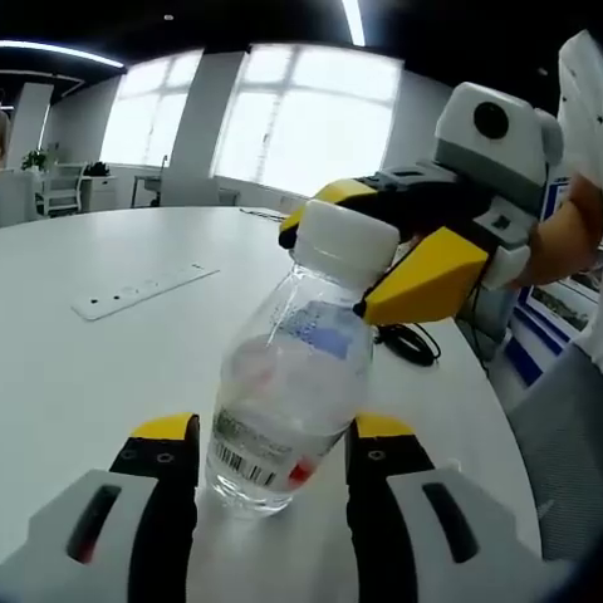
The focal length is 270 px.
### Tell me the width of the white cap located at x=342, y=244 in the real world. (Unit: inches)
About 0.8 in, judging by the image.

